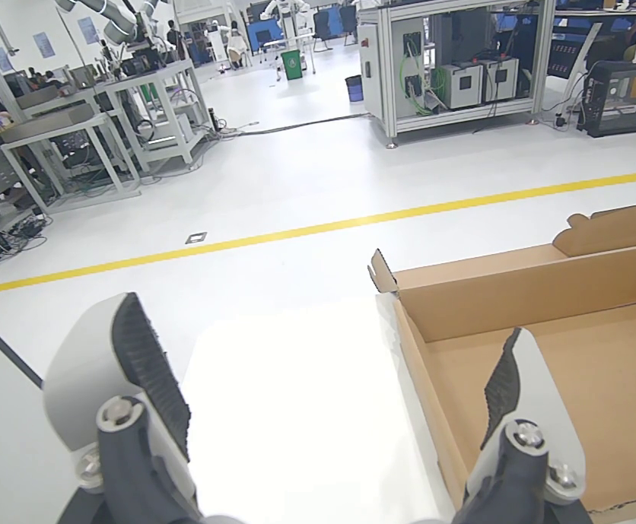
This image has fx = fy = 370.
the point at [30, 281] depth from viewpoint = 2.31 m
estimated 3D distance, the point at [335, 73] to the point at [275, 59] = 1.86 m
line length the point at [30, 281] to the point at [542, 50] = 3.94 m
